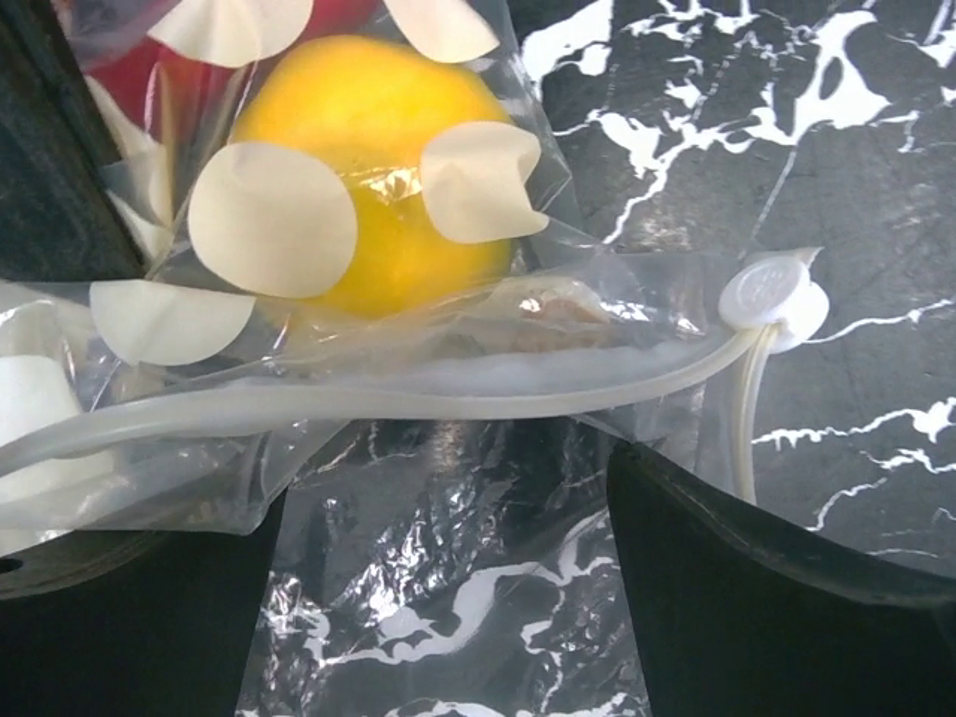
range to the yellow fruit at column 372, row 120 (inches) ... 5
